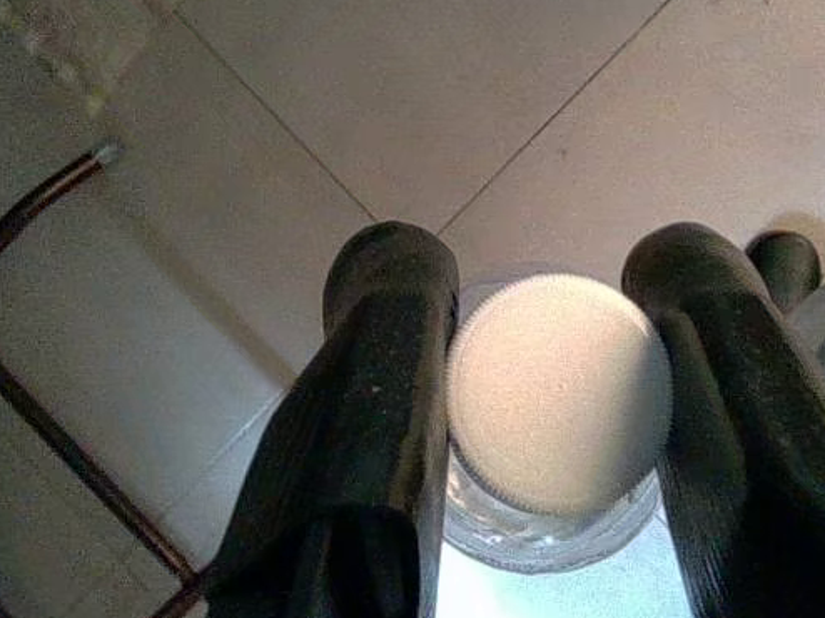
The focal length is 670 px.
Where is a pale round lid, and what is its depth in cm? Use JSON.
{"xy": [556, 363], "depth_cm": 7.8}
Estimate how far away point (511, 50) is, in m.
0.638
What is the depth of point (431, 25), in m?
0.651
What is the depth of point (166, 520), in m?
0.840
